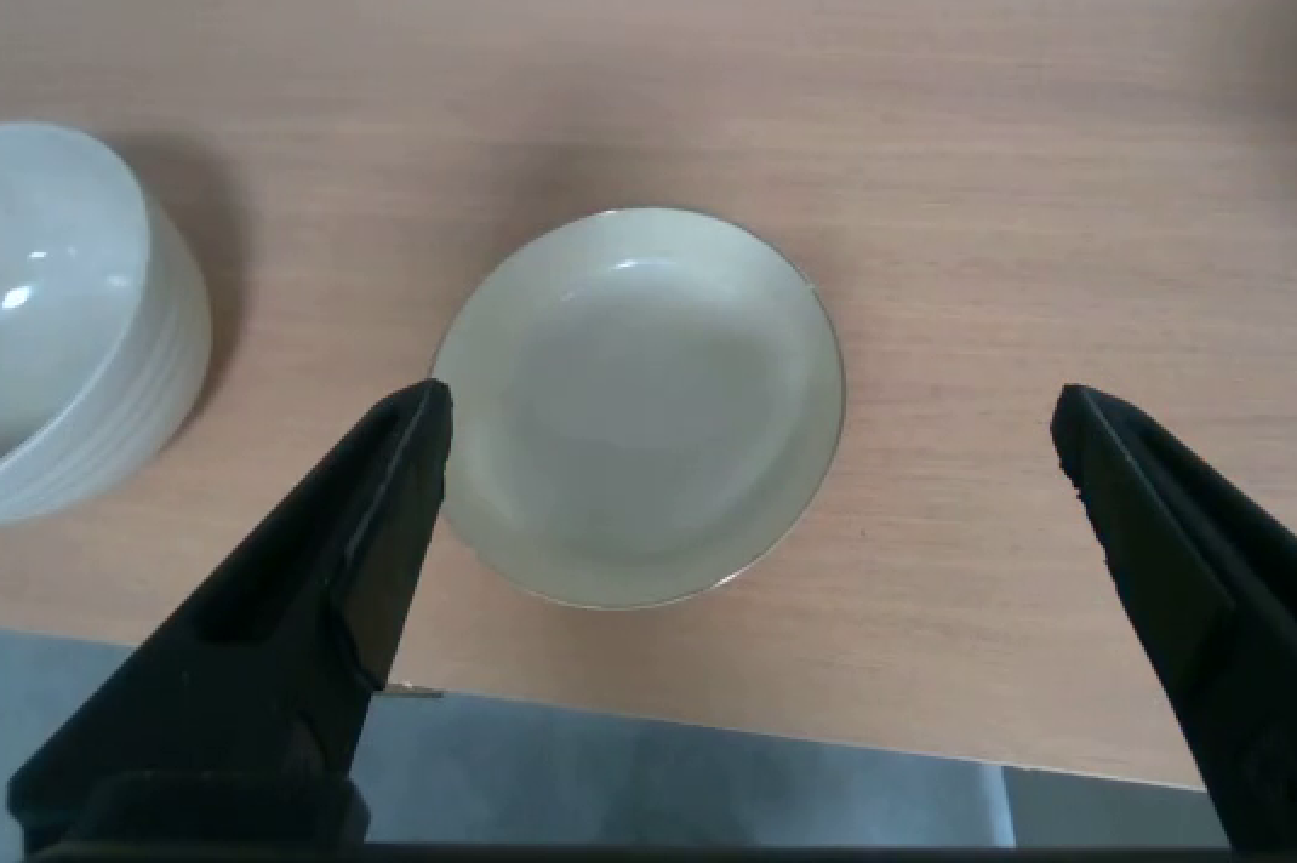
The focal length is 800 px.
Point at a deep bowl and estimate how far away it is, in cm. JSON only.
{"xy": [37, 306], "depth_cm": 34.8}
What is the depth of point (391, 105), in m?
0.383
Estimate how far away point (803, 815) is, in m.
0.947
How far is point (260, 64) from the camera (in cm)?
40.1
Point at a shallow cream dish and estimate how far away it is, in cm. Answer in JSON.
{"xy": [643, 406], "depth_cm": 31.2}
